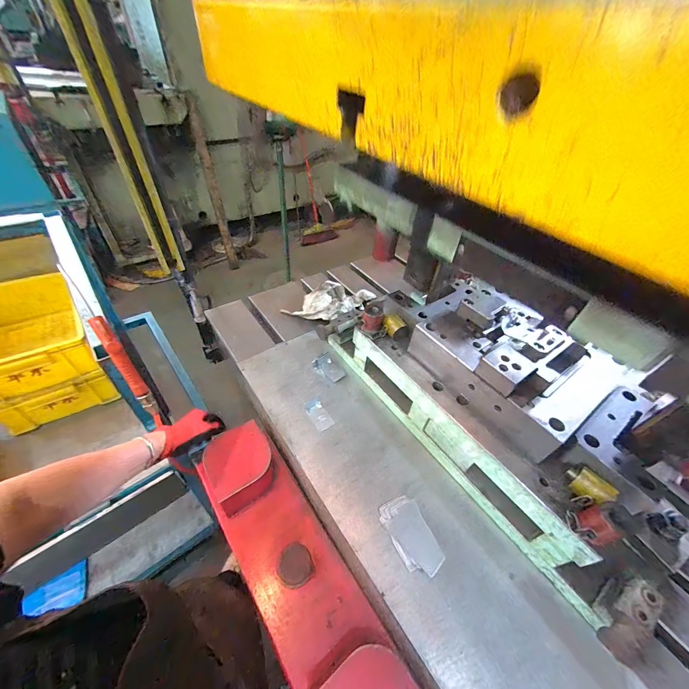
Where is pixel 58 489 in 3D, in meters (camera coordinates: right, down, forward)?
(-0.348, 0.177, 0.374)

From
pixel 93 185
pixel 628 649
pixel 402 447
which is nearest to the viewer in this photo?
pixel 628 649

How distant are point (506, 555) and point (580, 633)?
4.61 inches

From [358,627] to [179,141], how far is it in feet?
8.72

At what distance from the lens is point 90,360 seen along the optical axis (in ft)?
2.52

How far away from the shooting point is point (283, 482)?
0.63 m

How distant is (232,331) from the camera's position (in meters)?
0.87

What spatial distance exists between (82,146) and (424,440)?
95.56 inches

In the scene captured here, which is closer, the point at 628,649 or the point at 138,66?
the point at 628,649

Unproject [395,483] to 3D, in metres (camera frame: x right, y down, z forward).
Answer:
(0.091, 0.252, 0.555)

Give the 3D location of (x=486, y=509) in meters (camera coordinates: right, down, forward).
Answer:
(0.244, 0.283, 0.526)

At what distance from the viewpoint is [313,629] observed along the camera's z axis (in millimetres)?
495

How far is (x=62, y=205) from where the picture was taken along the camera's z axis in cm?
193.2

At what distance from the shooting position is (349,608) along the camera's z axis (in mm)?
517

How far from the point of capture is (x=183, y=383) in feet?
3.35

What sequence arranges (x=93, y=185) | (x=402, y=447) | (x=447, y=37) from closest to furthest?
1. (x=447, y=37)
2. (x=402, y=447)
3. (x=93, y=185)

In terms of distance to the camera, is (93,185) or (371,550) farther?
(93,185)

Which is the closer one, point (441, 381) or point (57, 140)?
point (441, 381)

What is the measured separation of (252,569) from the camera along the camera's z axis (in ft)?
1.77

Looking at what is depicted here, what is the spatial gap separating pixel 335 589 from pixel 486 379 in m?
0.44

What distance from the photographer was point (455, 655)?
1.355ft

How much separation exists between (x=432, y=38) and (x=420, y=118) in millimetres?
41

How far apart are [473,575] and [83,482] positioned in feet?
1.88
